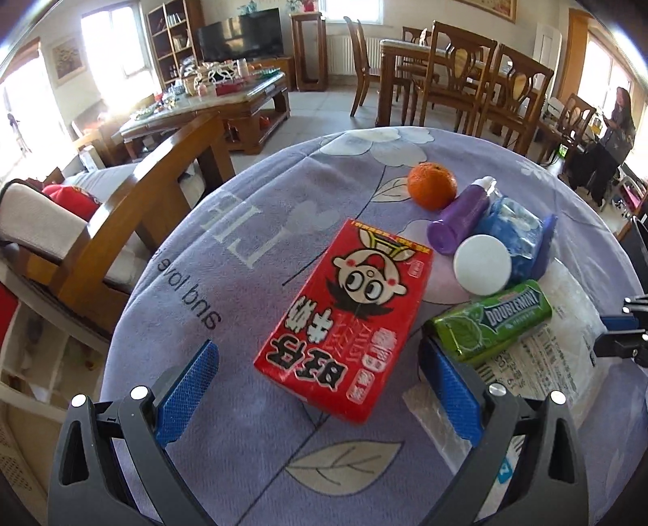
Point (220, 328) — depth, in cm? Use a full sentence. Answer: Seen from the camera, point (220, 328) lies at a depth of 12.2 centimeters.
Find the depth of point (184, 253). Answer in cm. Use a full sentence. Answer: In camera coordinates, point (184, 253) has a depth of 14.7 centimeters.
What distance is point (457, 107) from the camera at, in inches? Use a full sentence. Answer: From where the picture was taken, point (457, 107) is about 52.1 inches away.
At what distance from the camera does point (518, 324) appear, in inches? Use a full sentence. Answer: In this image, the depth of point (518, 324) is roughly 3.7 inches.
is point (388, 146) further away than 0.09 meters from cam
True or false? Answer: True.
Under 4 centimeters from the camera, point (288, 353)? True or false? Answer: False.
